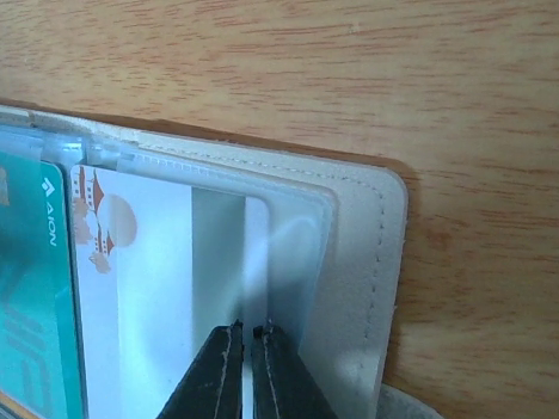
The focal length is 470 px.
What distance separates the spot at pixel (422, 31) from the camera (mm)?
About 70 mm.
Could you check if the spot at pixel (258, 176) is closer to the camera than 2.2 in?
No.
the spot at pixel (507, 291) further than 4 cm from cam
Yes.
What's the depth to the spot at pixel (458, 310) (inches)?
3.1 in or so.
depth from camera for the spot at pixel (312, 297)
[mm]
Depth: 89 mm.
